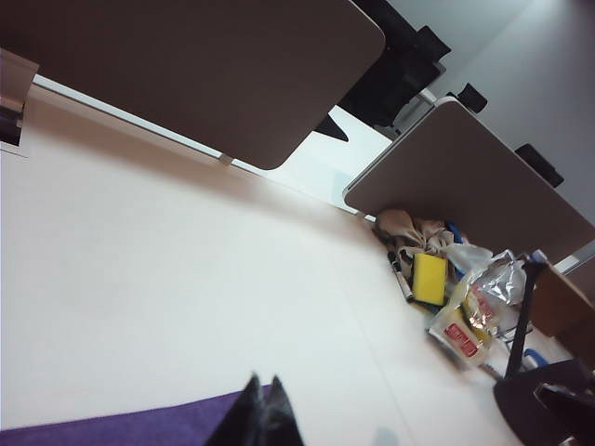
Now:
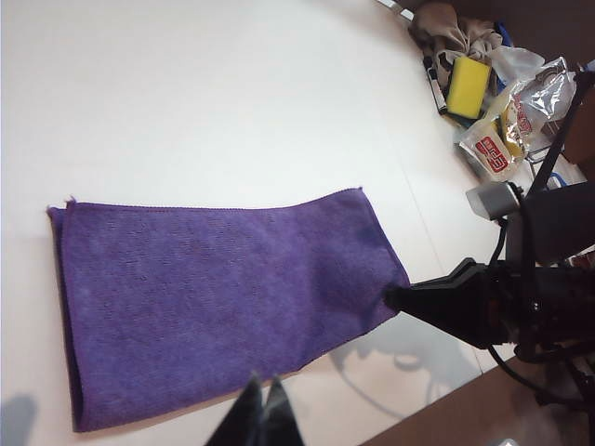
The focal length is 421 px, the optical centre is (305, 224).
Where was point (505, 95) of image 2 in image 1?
[463, 284]
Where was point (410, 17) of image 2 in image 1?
[373, 219]
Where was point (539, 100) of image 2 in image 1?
[495, 288]
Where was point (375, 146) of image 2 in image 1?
[347, 341]
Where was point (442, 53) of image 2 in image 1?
[403, 250]
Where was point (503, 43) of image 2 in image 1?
[454, 239]
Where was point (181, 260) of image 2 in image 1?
out of view
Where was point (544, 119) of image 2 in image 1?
[503, 304]
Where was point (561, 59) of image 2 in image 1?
[507, 252]
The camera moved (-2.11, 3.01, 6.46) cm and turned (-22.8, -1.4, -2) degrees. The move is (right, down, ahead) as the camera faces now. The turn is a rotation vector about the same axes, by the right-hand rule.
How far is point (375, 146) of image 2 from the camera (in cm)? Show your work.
In image 1: (347, 341)
Lens distortion: small
Corrected for the turn = (347, 341) rotated by (22.8, 1.4, 2) degrees = (355, 172)
Shift in y = 172 - 146 = 26 px
Pixels from centre = 172 - 224 = -52 px
Depth = (focal length * move down - pixels from centre * move ahead) / shift = (421 * 3.01 - (-52) * 6.46) / 26 = (1267.21 - (-335.92)) / 26 = 1603.13 / 26 = 61.7 cm
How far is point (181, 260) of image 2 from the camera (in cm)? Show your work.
In image 1: out of view, so can't triangulate
Estimated depth: about 32.2 cm
